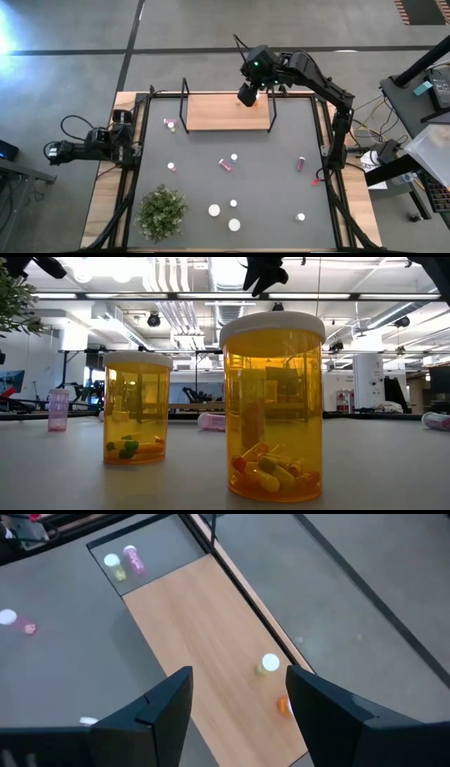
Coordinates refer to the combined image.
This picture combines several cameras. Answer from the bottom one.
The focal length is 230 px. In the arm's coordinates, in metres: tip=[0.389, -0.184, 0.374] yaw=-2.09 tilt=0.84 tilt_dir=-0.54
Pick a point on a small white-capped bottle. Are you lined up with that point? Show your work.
Small white-capped bottle: at (269, 663)
Going straight down, the gripper lands at: (226, 735)
Gap right in the image ≈ 0.062 m
Gap up in the image ≈ 0.093 m
Image right, in the arm's axes = (cos(yaw), sin(yaw)) = (cos(-2.09), sin(-2.09)) = (-0.496, -0.868)
Image up, in the arm's axes = (-sin(yaw), cos(yaw)) = (0.868, -0.496)
Move = gap right * image right + gap up * image up = 0.062 * (-0.496, -0.868) + 0.093 * (0.868, -0.496) = (0.050, -0.100) m
New position = tip + move = (0.389, -0.184) + (0.050, -0.100) = (0.439, -0.284) m
Distance to move = sqrt(0.050^2 + (-0.100)^2) = 0.112 m
Lined up (within 0.02 m)? 0.112 >= 0.02, so no
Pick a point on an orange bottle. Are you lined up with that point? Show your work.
Orange bottle: at (283, 704)
Going straight down, the gripper lands at: (226, 735)
Gap right in the image ≈ 0.092 m
Gap up in the image ≈ 0.047 m
Image right, in the arm's axes = (cos(yaw), sin(yaw)) = (cos(-2.09), sin(-2.09)) = (-0.496, -0.868)
Image up, in the arm's axes = (-sin(yaw), cos(yaw)) = (0.868, -0.496)
Move = gap right * image right + gap up * image up = 0.092 * (-0.496, -0.868) + 0.047 * (0.868, -0.496) = (-0.005, -0.103) m
New position = tip + move = (0.389, -0.184) + (-0.005, -0.103) = (0.384, -0.287) m
Distance to move = sqrt((-0.005)^2 + (-0.103)^2) = 0.103 m
Lined up (within 0.02 m)? 0.103 >= 0.02, so no
